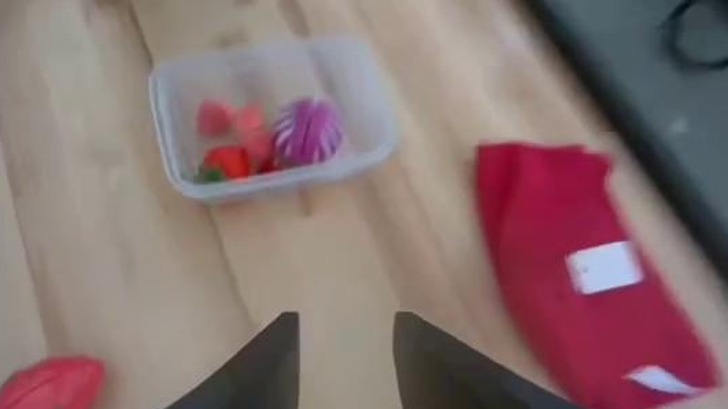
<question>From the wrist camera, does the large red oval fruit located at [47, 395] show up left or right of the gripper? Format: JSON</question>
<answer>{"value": "left"}</answer>
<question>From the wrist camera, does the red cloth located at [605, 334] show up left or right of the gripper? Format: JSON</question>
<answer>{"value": "right"}</answer>
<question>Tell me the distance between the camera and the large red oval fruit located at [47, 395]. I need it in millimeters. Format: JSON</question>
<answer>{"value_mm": 259}</answer>
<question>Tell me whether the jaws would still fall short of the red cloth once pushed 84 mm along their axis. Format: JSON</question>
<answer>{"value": true}</answer>
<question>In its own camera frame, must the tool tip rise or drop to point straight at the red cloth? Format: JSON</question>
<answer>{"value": "down"}</answer>
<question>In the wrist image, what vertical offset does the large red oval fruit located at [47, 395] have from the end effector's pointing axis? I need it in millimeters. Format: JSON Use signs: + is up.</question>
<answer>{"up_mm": -115}</answer>
